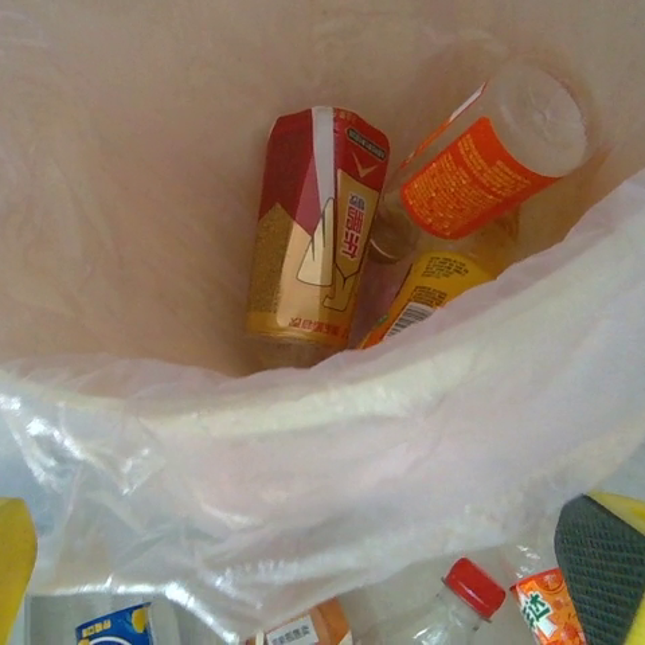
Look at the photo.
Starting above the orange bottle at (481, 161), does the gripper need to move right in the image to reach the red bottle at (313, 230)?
no
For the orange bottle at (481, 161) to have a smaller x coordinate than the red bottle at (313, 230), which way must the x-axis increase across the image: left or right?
left
